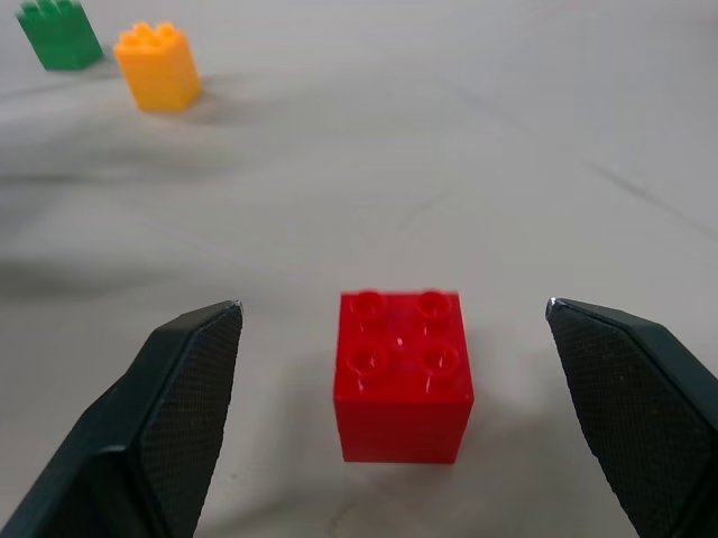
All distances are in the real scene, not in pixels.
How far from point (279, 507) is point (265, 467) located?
0.035ft

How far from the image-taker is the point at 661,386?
0.065m

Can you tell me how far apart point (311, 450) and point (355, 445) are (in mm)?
16

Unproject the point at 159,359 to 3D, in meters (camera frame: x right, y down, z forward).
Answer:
(-0.030, 0.014, 0.068)

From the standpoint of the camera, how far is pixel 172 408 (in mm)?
64

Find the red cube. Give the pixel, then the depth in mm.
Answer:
(403, 373), 99 mm

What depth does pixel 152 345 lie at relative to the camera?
71 millimetres

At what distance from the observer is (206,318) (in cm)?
8.3

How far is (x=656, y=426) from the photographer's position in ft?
0.216

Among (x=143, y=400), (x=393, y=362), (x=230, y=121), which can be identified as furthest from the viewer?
(x=230, y=121)

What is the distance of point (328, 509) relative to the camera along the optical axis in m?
0.112

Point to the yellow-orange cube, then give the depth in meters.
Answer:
[160,67], 0.245 meters

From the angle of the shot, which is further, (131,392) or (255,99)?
(255,99)

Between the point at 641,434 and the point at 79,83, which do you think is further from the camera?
the point at 79,83

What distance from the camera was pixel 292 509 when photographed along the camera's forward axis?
0.368 ft

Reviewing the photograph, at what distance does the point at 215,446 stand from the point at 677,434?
74 millimetres

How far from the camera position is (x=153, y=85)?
25.5 cm

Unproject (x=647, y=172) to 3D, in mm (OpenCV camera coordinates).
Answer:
(140, -45, 210)

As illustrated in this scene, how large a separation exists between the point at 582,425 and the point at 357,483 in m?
0.059
